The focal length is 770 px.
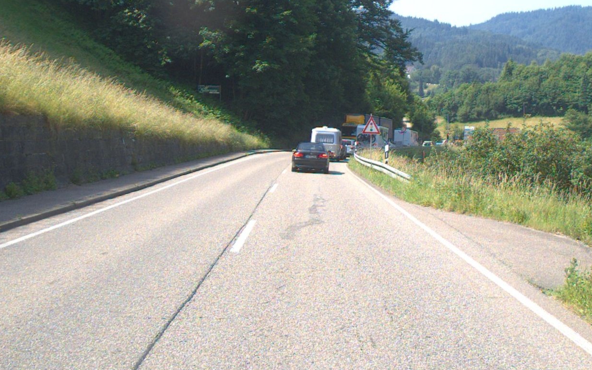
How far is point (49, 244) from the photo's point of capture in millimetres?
10745

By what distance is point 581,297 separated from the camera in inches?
285

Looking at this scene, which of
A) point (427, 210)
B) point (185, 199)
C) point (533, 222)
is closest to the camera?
point (533, 222)

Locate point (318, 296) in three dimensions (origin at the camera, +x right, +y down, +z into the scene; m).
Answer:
(0.22, 1.03, 7.56)

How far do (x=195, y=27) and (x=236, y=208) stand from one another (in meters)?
58.5

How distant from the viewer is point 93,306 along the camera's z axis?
701cm

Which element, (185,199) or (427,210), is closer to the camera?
(427,210)

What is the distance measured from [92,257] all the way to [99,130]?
15.5 meters

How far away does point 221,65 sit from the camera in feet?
251

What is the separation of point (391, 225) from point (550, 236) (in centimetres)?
283

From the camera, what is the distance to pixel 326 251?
10.7 metres

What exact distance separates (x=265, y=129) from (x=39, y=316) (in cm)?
6786

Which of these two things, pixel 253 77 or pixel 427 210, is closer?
pixel 427 210

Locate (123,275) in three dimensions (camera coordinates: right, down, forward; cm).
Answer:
(-189, 94, 867)

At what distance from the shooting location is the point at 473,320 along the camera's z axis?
6722 mm

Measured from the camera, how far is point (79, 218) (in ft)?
46.4

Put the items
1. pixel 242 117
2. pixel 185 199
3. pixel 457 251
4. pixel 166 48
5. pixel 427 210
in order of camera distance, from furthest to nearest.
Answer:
pixel 242 117 > pixel 166 48 > pixel 185 199 > pixel 427 210 > pixel 457 251

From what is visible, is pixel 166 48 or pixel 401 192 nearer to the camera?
pixel 401 192

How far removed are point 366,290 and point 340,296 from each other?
1.44ft

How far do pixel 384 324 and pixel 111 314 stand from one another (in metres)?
2.32

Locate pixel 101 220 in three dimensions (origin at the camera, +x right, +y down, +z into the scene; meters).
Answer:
(-3.43, 0.60, 13.92)

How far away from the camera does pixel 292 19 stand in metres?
71.2

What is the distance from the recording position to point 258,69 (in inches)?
2694
